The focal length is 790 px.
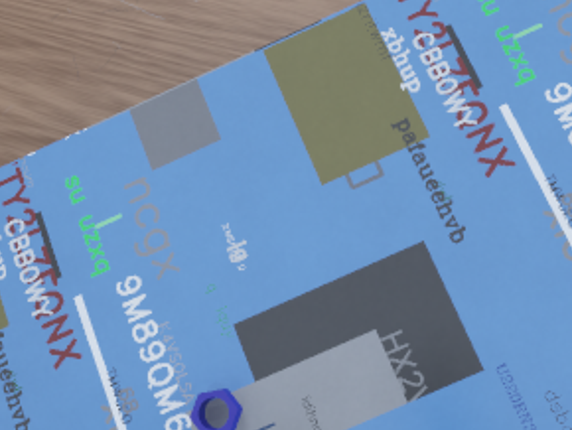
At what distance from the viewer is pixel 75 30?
24.5cm

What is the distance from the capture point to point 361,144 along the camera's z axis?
0.186 m

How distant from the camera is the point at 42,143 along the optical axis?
0.238m

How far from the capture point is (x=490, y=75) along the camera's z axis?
0.602 ft

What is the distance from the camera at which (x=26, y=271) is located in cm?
19.4
